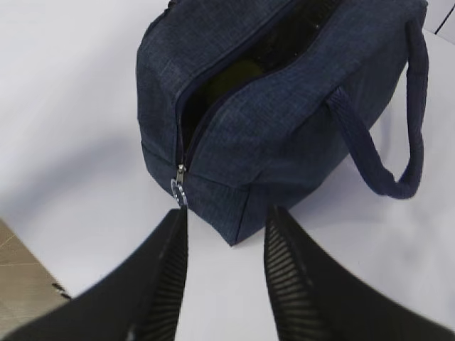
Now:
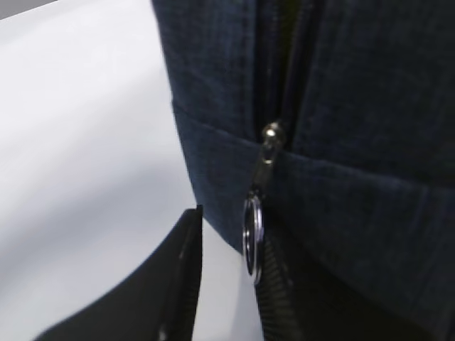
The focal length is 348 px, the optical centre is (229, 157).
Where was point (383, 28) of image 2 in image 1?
[209, 158]
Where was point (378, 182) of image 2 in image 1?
[213, 186]
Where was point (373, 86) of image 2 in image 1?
[209, 167]
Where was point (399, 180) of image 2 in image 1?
[219, 186]
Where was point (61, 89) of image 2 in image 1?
[31, 53]
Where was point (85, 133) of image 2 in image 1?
[63, 101]
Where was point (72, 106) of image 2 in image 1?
[46, 73]
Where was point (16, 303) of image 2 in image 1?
[54, 213]
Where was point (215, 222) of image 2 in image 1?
[156, 180]
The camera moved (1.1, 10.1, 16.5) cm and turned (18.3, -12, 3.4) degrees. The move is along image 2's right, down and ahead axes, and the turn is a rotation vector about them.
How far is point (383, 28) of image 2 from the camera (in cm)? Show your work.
Match in image 1: (209, 158)
Lens distortion: small
Corrected for the turn = (209, 158) rotated by (-18.3, 12, -3.4) degrees = (287, 273)
Shift in y = 273 - 28 = 245 px
Pixels from centre = 273 - 157 = 116 px
Depth = (focal length × move down - pixels from centre × move ahead) / shift = (348 × 10.1 - 116 × 16.5) / 245 = (3514.8 - 1914) / 245 = 1600.8 / 245 = 6.5 cm
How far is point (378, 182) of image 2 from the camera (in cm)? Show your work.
Match in image 1: (213, 186)
Lens distortion: small
Corrected for the turn = (213, 186) rotated by (-18.3, 12, -3.4) degrees = (294, 306)
Shift in y = 306 - 182 = 124 px
Pixels from centre = 306 - 157 = 149 px
Depth = (focal length × move down - pixels from centre × move ahead) / shift = (348 × 10.1 - 149 × 16.5) / 124 = (3514.8 - 2458.5) / 124 = 1056.3 / 124 = 8.5 cm
